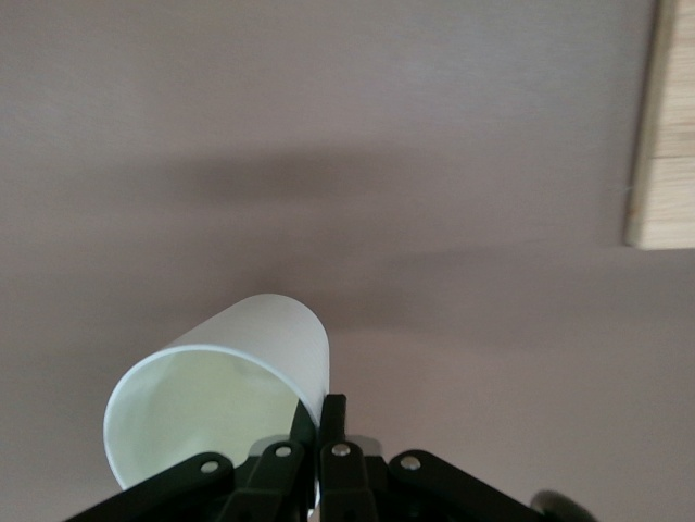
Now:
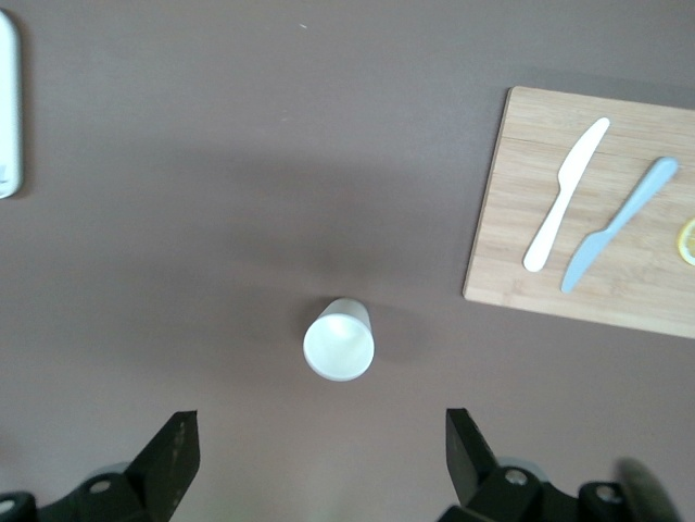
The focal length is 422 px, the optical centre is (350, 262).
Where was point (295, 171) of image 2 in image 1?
[262, 72]
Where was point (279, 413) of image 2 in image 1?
hidden
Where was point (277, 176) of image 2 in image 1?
[230, 91]
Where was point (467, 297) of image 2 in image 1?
[644, 245]
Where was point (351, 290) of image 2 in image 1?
[411, 278]
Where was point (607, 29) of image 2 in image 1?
out of view
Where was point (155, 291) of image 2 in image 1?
[79, 347]
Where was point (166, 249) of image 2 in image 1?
[74, 273]
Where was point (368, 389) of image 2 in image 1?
[470, 439]
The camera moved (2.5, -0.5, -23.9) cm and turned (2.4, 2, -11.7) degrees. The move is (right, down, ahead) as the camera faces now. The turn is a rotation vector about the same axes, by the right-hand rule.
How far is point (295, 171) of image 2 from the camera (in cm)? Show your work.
In image 1: (262, 72)
Lens distortion: small
Corrected for the turn = (262, 72) rotated by (-2.4, -2, 11.7) degrees = (287, 77)
Parallax in y = 77 − 171 = -94 px
Pixels from centre = 77 − 262 = -185 px
Depth = (focal length × move down − pixels from centre × move ahead) ÷ parallax = (422 × (-0.5) − (-185) × (-23.9)) ÷ (-94) = (-211 − 4421.5) ÷ (-94) = -4632.5 ÷ (-94) = 49.3 cm
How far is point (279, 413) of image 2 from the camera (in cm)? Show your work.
In image 1: hidden, so can't triangulate
Depth ≈ 57.9 cm
